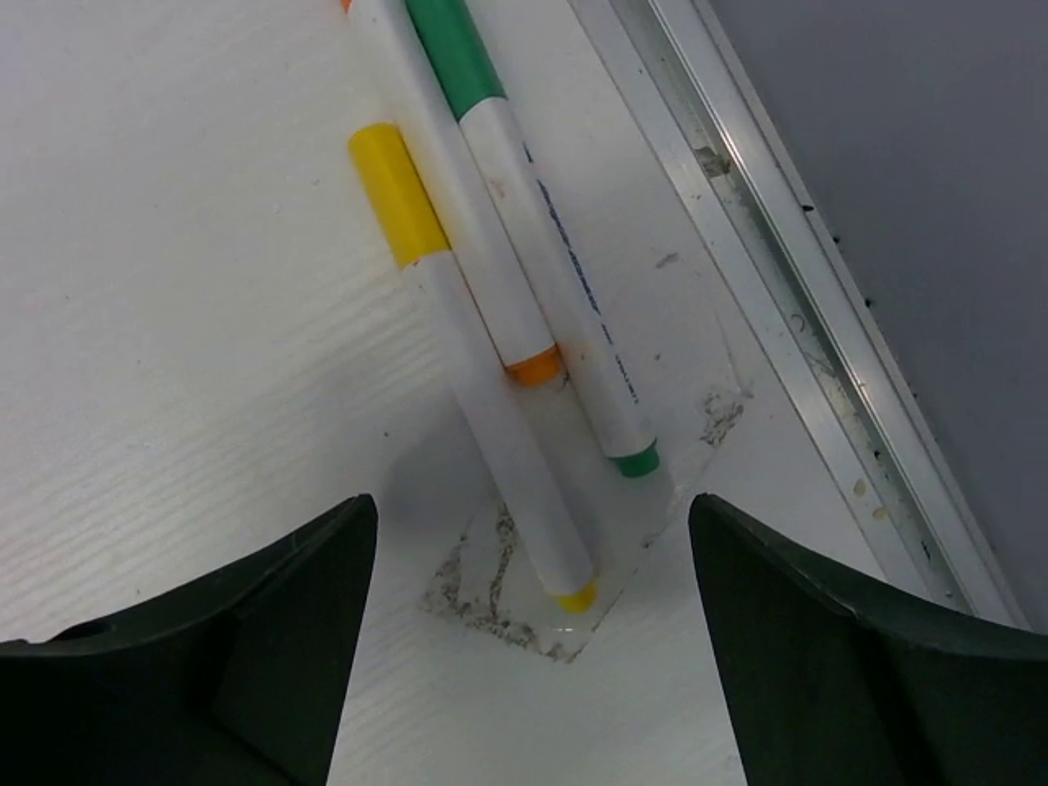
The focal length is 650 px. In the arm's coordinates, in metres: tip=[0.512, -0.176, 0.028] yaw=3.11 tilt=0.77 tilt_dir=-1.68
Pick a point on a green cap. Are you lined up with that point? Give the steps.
Green cap: pixel (456, 58)
Going straight down, the gripper lands at: (528, 472)
Error right in the image ≈ -0.016 m
Error up in the image ≈ 0.094 m
Image right, in the arm's axes = (cos(yaw), sin(yaw)) = (cos(3.11), sin(3.11)) = (-1.000, 0.032)
Image up, in the arm's axes = (-sin(yaw), cos(yaw)) = (-0.032, -1.000)
Move = error right × image right + error up × image up = -0.016 × (-1.000, 0.032) + 0.094 × (-0.032, -1.000) = (0.013, -0.095) m
New position = tip + move = (0.512, -0.176) + (0.013, -0.095) = (0.525, -0.271) m
Distance to move = √(0.013² + (-0.095)²) = 0.096 m
Lined up (within 0.02 m)? 0.096 ≥ 0.02, so no
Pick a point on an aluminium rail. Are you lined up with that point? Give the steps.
Aluminium rail: pixel (786, 246)
Going straight down, the gripper lands at: (528, 472)
Error right in the image ≈ 0.071 m
Error up in the image ≈ 0.057 m
Image right, in the arm's axes = (cos(yaw), sin(yaw)) = (cos(3.11), sin(3.11)) = (-1.000, 0.032)
Image up, in the arm's axes = (-sin(yaw), cos(yaw)) = (-0.032, -1.000)
Move = error right × image right + error up × image up = 0.071 × (-1.000, 0.032) + 0.057 × (-0.032, -1.000) = (-0.073, -0.055) m
New position = tip + move = (0.512, -0.176) + (-0.073, -0.055) = (0.439, -0.231) m
Distance to move = √((-0.073)² + (-0.055)²) = 0.091 m
Lined up (within 0.02 m)? 0.091 ≥ 0.02, so no
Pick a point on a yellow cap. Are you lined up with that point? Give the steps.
Yellow cap: pixel (398, 192)
Going straight down, the gripper lands at: (528, 472)
Error right in the image ≈ -0.029 m
Error up in the image ≈ 0.064 m
Image right, in the arm's axes = (cos(yaw), sin(yaw)) = (cos(3.11), sin(3.11)) = (-1.000, 0.032)
Image up, in the arm's axes = (-sin(yaw), cos(yaw)) = (-0.032, -1.000)
Move = error right × image right + error up × image up = -0.029 × (-1.000, 0.032) + 0.064 × (-0.032, -1.000) = (0.027, -0.065) m
New position = tip + move = (0.512, -0.176) + (0.027, -0.065) = (0.539, -0.241) m
Distance to move = √(0.027² + (-0.065)²) = 0.070 m
Lined up (within 0.02 m)? 0.070 ≥ 0.02, so no
